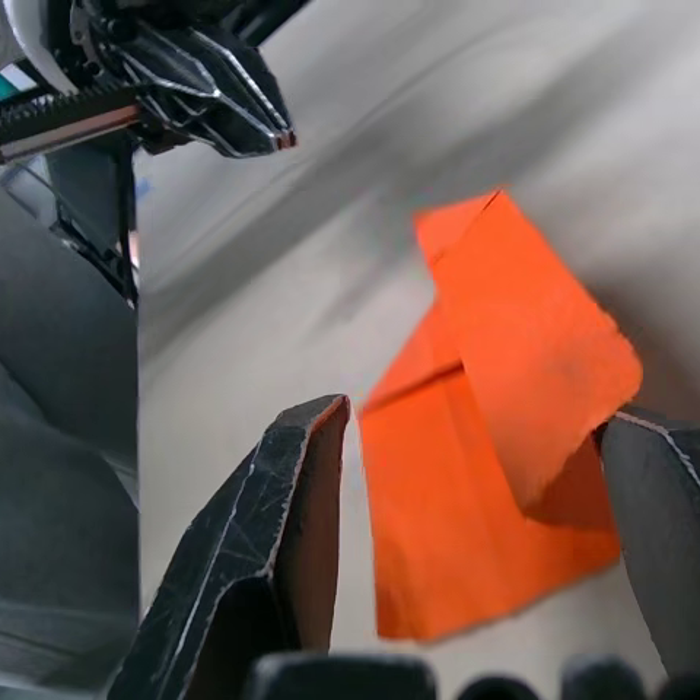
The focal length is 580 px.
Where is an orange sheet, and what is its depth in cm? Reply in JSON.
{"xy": [489, 502], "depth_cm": 13.9}
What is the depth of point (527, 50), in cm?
24.9
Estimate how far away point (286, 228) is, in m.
0.278
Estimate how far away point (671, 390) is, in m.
0.125
